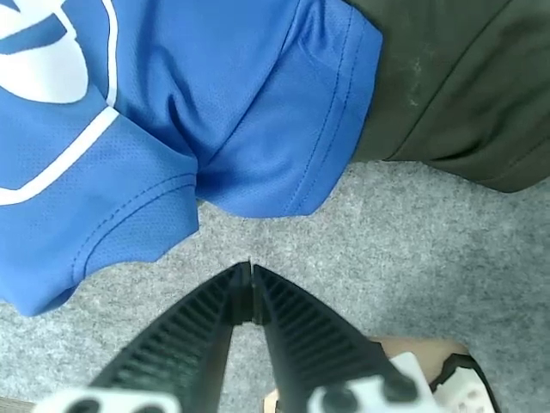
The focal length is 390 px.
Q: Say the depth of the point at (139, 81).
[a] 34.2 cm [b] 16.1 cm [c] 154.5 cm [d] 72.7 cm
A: [b]
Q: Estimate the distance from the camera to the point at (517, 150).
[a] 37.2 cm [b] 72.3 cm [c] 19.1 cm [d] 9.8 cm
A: [c]
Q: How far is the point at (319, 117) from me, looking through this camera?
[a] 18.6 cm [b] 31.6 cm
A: [a]
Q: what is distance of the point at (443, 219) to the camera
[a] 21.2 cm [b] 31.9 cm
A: [a]
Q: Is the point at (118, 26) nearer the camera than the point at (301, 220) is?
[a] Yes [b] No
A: [a]
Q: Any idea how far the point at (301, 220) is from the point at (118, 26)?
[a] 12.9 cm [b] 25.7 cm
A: [a]
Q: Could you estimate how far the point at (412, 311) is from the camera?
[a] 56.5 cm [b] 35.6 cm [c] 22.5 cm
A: [c]
